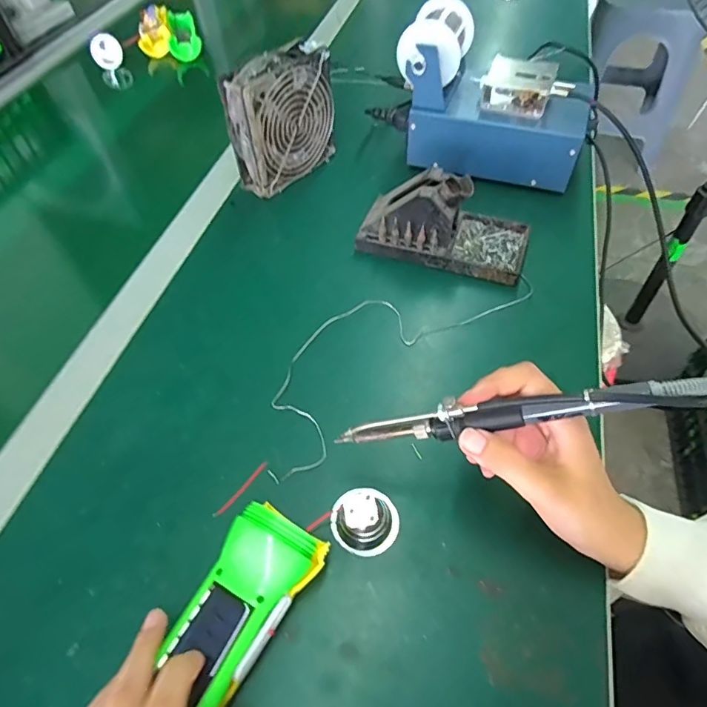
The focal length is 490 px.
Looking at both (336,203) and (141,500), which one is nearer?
(141,500)

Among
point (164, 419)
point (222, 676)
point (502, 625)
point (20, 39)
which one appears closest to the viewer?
point (222, 676)

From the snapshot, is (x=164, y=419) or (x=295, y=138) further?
(x=295, y=138)

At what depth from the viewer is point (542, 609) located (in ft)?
0.98

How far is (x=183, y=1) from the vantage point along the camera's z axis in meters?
1.22

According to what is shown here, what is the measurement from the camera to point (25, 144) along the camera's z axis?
0.87 metres

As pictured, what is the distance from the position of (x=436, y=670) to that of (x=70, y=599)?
9.04 inches

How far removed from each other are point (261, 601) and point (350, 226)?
37.9 centimetres

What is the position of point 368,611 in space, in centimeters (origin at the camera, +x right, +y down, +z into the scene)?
(0.9, 16.0, 30.1)

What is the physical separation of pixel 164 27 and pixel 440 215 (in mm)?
689

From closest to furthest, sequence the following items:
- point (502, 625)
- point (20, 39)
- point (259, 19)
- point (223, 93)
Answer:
point (502, 625), point (223, 93), point (20, 39), point (259, 19)

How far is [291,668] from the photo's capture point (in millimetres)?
281

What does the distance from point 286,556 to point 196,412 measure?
0.15m

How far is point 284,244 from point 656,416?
3.502ft

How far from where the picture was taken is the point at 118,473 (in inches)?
14.06

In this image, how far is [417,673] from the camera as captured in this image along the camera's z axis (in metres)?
0.28

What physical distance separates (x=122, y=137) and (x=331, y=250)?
0.85 metres

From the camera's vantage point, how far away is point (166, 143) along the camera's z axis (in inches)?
46.16

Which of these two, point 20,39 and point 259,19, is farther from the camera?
point 259,19

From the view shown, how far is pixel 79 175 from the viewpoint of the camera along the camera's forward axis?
1049mm

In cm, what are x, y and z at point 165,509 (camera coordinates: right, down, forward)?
(-13.1, 10.9, 33.9)

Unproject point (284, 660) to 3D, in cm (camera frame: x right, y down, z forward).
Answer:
(-4.0, 17.9, 28.3)

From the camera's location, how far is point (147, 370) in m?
0.41
